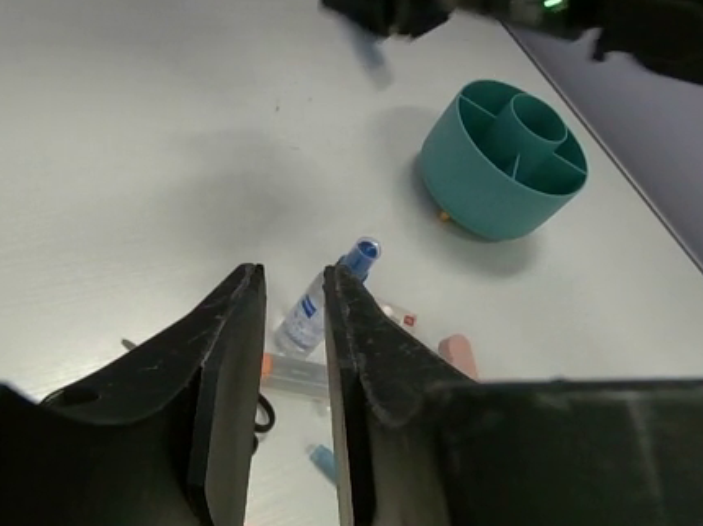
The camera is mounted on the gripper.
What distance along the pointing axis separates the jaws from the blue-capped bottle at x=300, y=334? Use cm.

14.4

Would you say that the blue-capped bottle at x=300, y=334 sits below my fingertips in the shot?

yes

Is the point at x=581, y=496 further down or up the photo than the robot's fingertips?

down

